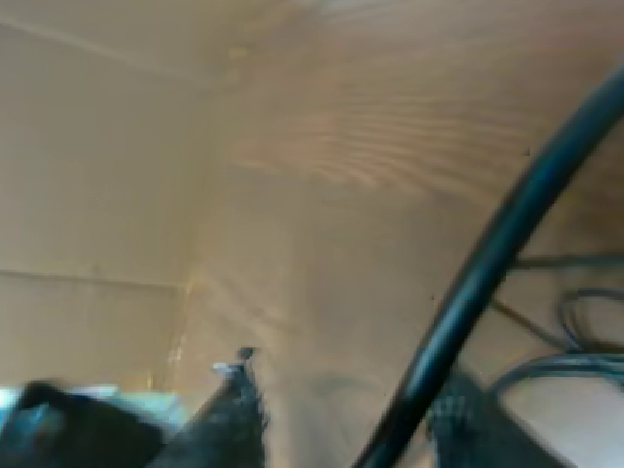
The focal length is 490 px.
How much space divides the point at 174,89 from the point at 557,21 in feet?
2.213

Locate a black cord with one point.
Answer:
(534, 188)

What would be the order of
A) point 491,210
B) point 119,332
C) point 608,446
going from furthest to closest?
1. point 119,332
2. point 491,210
3. point 608,446

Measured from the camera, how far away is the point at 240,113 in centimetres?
85.9

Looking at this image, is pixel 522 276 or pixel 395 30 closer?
pixel 522 276

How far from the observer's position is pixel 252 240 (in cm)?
72.9

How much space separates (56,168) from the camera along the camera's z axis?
0.793 m

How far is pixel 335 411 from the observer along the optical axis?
488 mm

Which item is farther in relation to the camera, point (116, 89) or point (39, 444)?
point (116, 89)

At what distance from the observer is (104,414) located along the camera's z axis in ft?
0.636

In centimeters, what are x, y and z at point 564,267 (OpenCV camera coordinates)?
(16.1, 2.1, 30.1)

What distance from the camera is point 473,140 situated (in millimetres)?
384

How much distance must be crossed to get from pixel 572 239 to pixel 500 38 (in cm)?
17.5

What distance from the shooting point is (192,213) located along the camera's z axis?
0.914 m

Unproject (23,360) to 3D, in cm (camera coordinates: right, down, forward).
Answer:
(-48.2, 21.2, 83.1)

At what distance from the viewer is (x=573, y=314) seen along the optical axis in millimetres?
292

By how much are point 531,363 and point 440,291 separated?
96mm

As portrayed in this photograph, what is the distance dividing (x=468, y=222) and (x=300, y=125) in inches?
13.18
